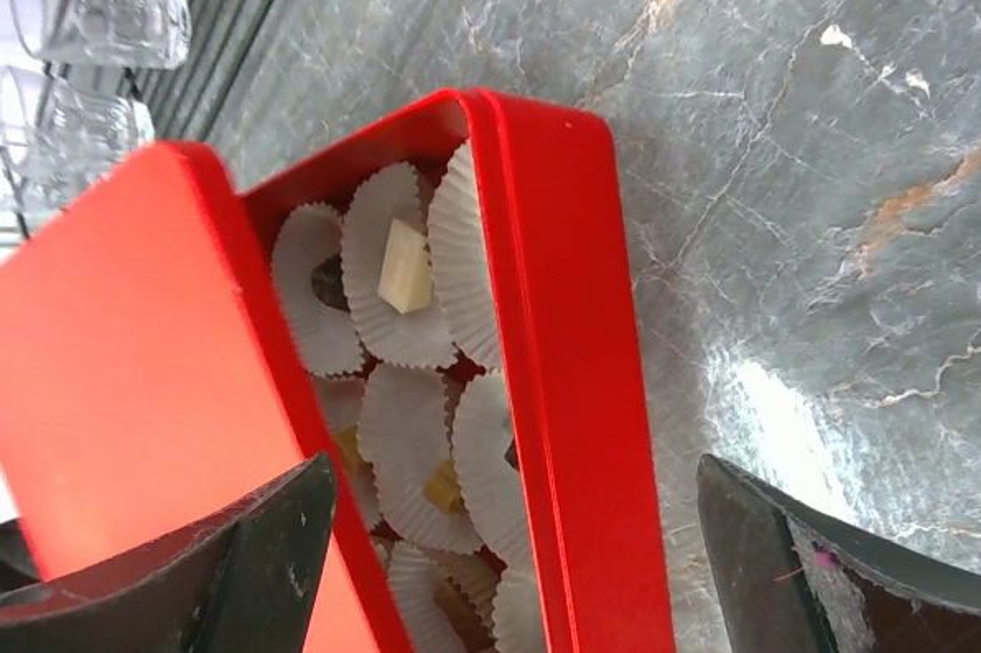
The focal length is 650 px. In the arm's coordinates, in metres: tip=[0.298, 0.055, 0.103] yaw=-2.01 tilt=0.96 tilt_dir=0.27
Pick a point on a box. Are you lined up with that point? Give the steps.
Box: pixel (575, 397)
Going straight down, the gripper lands at: (701, 405)
Gap right in the picture ≈ -0.021 m
Gap up in the picture ≈ 0.007 m
Picture right, in the arm's axes = (cos(yaw), sin(yaw)) = (cos(-2.01), sin(-2.01)) = (-0.425, -0.905)
Picture up, in the arm's axes = (-sin(yaw), cos(yaw)) = (0.905, -0.425)
Move = gap right · picture right + gap up · picture up = -0.021 · (-0.425, -0.905) + 0.007 · (0.905, -0.425) = (0.015, 0.016) m
Goal = tip + move = (0.298, 0.055) + (0.015, 0.016) = (0.313, 0.071) m
Length of the move = √(0.015² + 0.016²) = 0.022 m
Lined up (within 0.02 m)? 0.022 ≥ 0.02, so no
